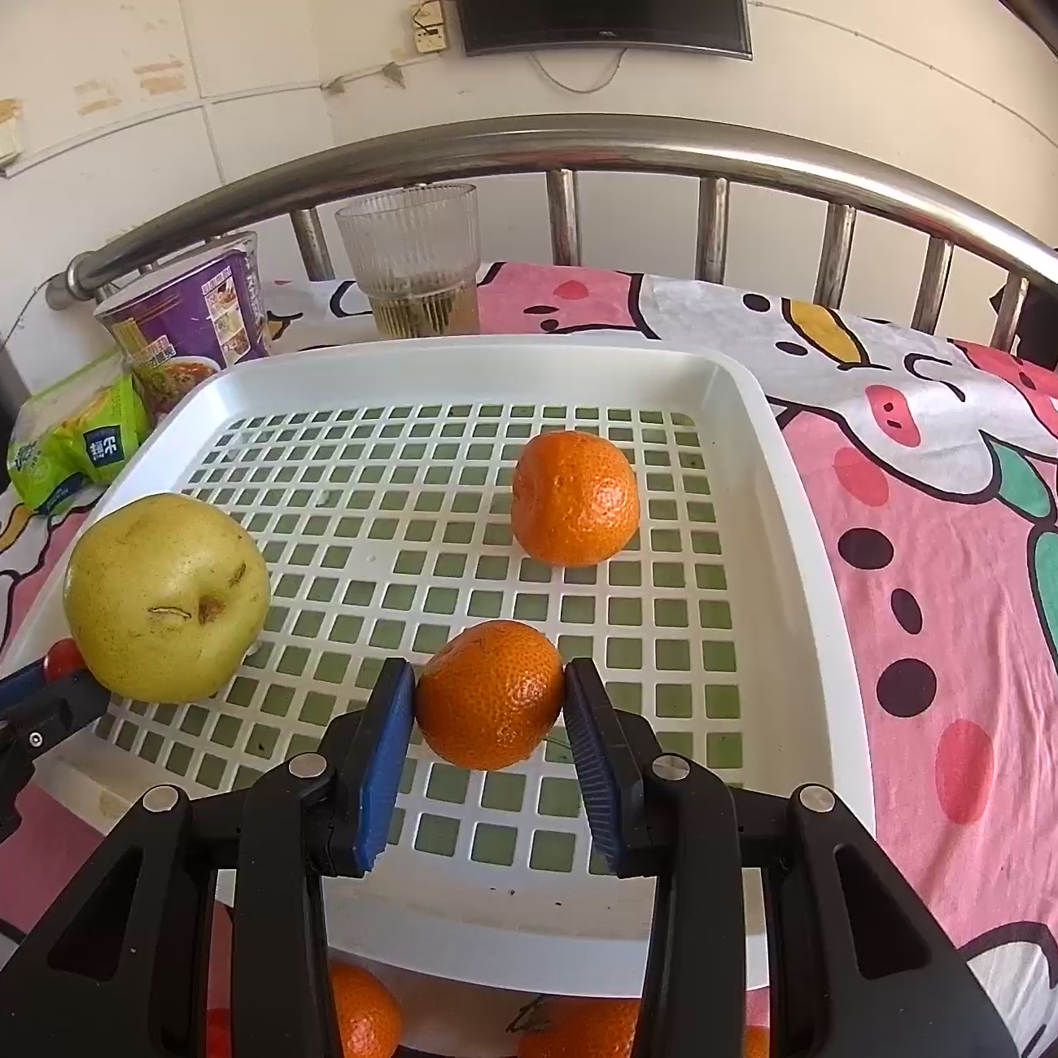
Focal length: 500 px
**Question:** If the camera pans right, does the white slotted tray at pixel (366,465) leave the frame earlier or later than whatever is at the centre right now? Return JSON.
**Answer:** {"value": "earlier"}

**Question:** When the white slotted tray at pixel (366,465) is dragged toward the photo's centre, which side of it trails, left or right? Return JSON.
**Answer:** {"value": "left"}

